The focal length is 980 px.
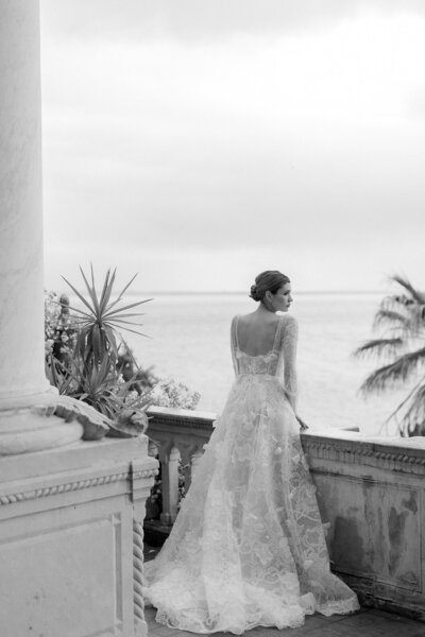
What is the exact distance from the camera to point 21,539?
3908mm

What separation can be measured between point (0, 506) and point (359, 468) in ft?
8.14

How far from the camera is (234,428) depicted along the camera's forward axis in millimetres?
5918

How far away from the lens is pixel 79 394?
6.91m

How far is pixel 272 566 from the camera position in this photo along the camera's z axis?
5512 millimetres

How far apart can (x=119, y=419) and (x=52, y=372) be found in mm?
2599

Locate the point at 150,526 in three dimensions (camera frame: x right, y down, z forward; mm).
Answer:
(-434, 1451, 6820)

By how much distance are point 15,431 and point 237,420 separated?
2197mm

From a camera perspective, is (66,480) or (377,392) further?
(377,392)

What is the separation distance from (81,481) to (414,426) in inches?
713

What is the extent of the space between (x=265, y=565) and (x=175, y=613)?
23.8 inches

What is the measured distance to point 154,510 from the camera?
6.92 meters

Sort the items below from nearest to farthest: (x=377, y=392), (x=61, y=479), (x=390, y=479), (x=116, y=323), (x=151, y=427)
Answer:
(x=61, y=479) < (x=390, y=479) < (x=151, y=427) < (x=116, y=323) < (x=377, y=392)

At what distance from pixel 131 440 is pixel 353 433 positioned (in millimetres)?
1929

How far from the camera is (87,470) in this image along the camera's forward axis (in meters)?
4.10

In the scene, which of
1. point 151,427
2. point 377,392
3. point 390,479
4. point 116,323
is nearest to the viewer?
point 390,479

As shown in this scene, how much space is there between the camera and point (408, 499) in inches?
213

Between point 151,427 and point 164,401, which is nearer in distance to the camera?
point 151,427

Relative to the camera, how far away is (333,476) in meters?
5.77

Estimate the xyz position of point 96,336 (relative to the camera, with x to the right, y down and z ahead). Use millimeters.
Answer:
(-907, 137, 7617)

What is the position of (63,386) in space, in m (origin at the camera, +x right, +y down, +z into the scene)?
(-1.02, 0.47, 6.70)

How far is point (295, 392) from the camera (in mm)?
5898
